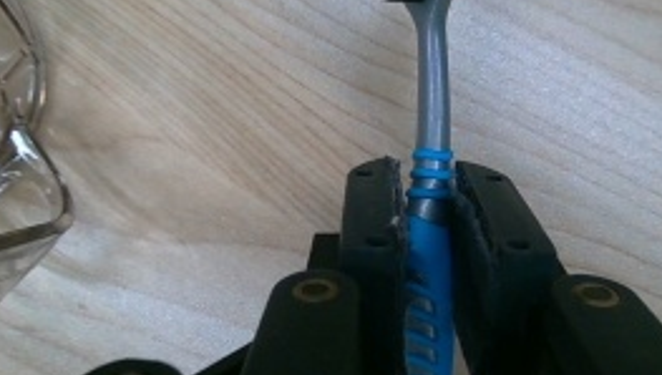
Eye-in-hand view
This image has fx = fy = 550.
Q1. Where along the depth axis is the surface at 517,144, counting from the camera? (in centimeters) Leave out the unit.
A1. 12.5

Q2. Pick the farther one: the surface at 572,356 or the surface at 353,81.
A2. surface at 353,81

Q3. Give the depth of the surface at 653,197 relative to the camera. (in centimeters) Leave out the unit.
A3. 12.2

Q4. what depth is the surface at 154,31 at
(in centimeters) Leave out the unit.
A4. 13.4

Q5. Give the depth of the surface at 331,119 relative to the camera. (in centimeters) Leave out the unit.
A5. 12.9

